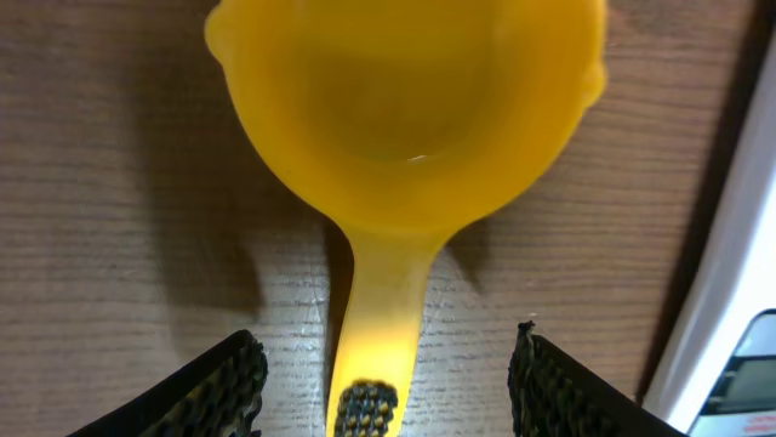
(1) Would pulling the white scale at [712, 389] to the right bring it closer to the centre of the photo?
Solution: no
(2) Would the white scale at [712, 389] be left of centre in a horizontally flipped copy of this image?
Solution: yes
